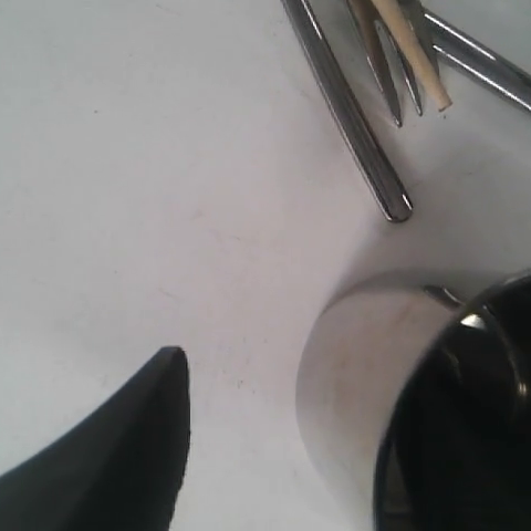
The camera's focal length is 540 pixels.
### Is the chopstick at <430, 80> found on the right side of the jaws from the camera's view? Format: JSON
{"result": true}

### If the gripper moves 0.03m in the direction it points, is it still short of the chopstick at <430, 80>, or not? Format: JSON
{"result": true}

